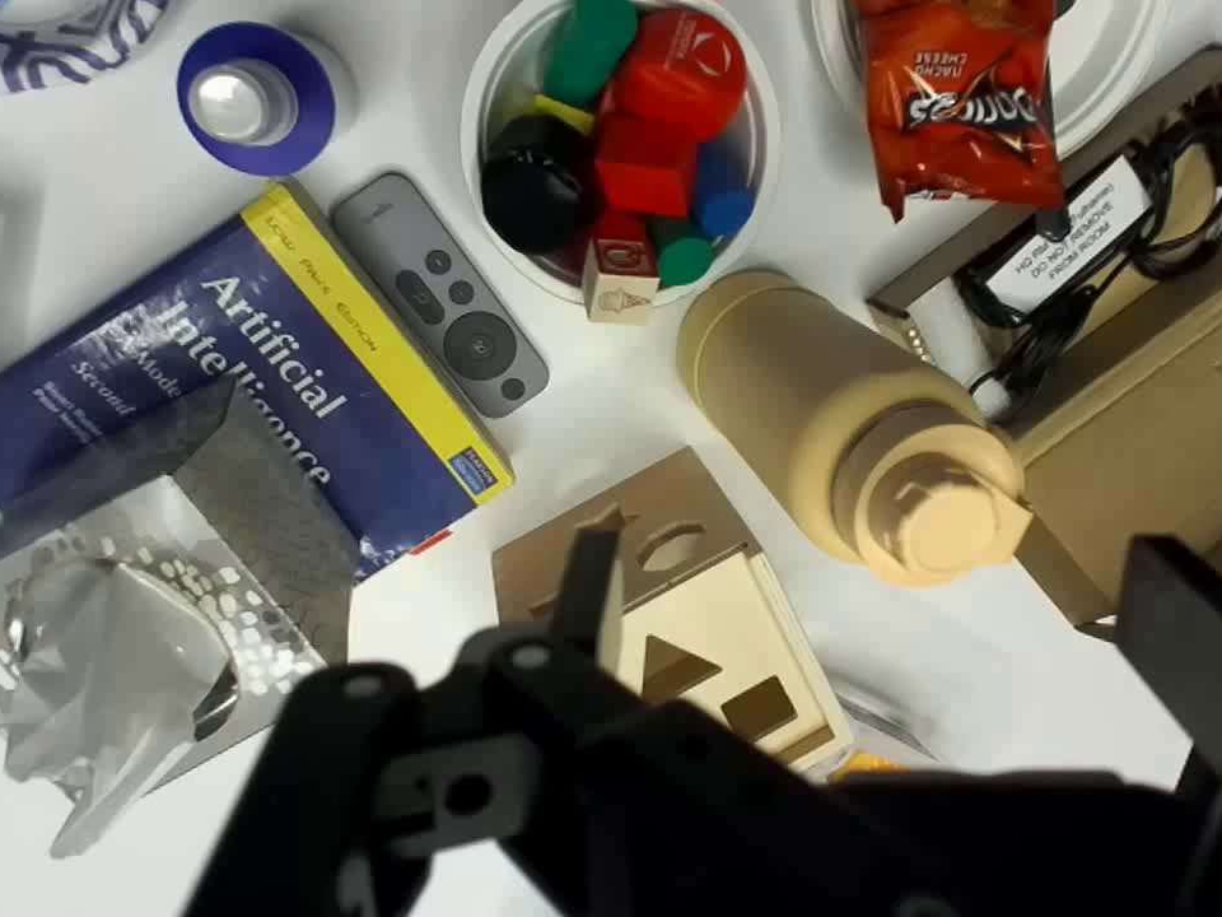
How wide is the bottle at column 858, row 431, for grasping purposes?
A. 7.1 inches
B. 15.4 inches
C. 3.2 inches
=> C. 3.2 inches
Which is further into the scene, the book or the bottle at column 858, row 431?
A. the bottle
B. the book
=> B. the book
